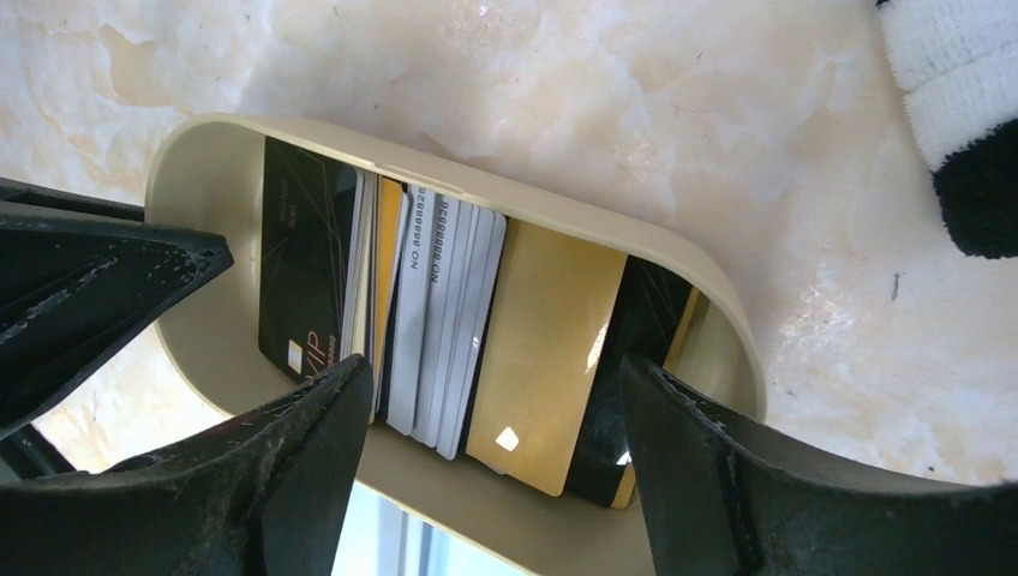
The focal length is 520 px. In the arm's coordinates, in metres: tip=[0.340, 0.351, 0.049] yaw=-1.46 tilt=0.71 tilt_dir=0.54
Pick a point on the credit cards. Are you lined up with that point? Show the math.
Credit cards: at (445, 312)
Where the gripper would land if lowered vertically: (503, 355)
Offset right in the picture ≈ -0.018 m
Offset up in the picture ≈ 0.012 m
Picture right, in the arm's axes = (cos(yaw), sin(yaw)) = (cos(-1.46), sin(-1.46)) = (0.111, -0.994)
Picture up, in the arm's axes = (-sin(yaw), cos(yaw)) = (0.994, 0.111)
Move = offset right × picture right + offset up × picture up = -0.018 × (0.111, -0.994) + 0.012 × (0.994, 0.111) = (0.010, 0.019) m
Target = tip + move = (0.340, 0.351) + (0.010, 0.019) = (0.350, 0.370) m
Distance to move = √(0.010² + 0.019²) = 0.021 m
Lined up (within 0.02 m)? 0.021 ≥ 0.02, so no
